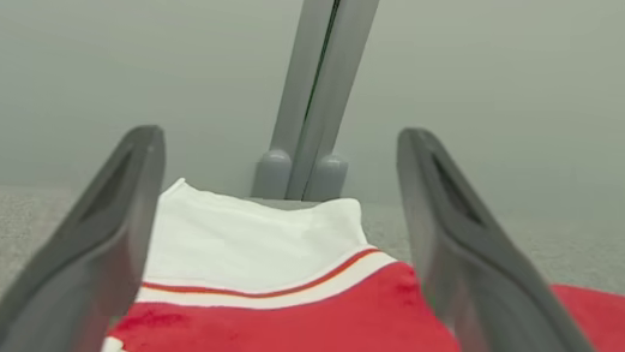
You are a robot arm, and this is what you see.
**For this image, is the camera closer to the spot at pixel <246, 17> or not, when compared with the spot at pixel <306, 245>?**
no

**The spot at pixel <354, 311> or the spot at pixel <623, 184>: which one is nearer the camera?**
the spot at pixel <354, 311>

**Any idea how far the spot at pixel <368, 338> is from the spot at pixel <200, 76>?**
roughly 0.39 m

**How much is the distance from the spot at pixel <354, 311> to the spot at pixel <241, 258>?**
roughly 0.06 m

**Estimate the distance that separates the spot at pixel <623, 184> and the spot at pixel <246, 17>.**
roughly 0.57 m

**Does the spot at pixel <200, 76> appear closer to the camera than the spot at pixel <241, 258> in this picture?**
no

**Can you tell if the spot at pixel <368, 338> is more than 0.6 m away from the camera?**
no

